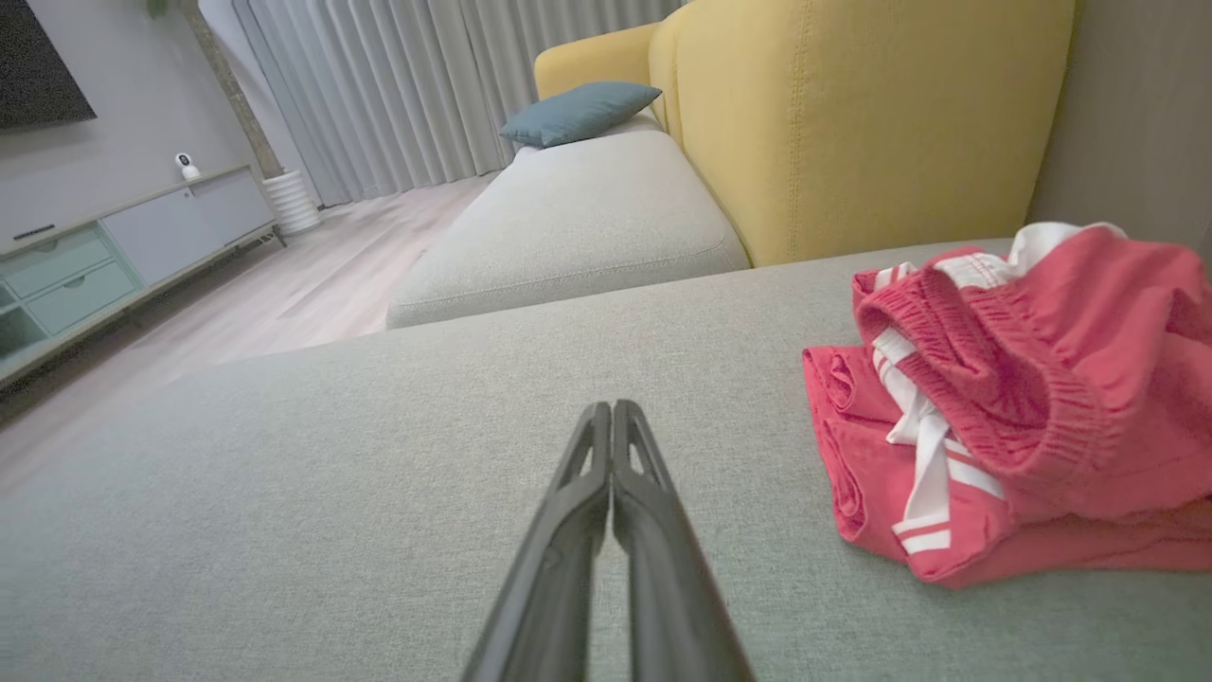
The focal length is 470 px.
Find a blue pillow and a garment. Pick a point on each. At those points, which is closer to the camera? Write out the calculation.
Blue pillow: pixel (565, 119), depth ≈ 155.8 cm
Garment: pixel (1045, 462), depth ≈ 15.6 cm
Compare the depths: 15.6 < 155.8
Closer: garment
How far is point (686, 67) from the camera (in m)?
1.17
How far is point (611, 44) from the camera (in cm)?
243.4
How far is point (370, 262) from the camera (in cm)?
214.5
